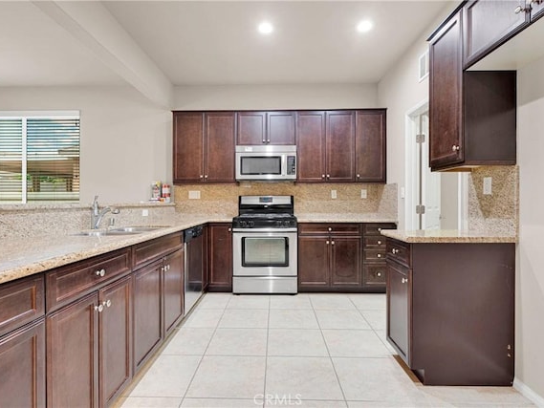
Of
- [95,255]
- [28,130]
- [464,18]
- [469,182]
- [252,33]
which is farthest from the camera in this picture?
[28,130]

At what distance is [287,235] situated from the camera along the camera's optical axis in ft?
13.1

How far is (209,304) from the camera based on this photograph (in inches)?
143

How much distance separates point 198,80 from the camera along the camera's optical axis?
4.43 m

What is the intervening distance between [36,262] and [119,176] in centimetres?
375

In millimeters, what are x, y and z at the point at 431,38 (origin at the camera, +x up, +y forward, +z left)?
(1183, 2363, -1141)

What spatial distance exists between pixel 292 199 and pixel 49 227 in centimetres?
307

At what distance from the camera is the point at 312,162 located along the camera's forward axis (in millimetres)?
4325

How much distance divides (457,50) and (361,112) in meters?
2.25

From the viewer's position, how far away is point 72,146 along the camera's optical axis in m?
4.63

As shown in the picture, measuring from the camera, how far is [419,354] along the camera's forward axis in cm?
204

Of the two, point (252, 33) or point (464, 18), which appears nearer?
point (464, 18)

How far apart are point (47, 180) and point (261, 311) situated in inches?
146

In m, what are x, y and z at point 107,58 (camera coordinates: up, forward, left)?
(1.30, 2.88, 1.48)

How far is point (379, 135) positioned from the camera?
4.29 meters

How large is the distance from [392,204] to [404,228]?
0.50m

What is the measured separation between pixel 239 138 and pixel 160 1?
1896 mm

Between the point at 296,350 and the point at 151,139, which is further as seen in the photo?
the point at 151,139

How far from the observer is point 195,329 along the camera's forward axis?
9.49 ft

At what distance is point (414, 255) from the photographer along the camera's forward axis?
6.72 ft

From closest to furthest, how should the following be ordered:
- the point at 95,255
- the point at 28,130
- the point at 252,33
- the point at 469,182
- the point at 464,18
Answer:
the point at 95,255, the point at 464,18, the point at 469,182, the point at 252,33, the point at 28,130

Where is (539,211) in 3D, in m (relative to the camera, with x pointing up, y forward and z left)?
(-0.04, 1.85, -1.48)

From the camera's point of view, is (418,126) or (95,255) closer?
(95,255)
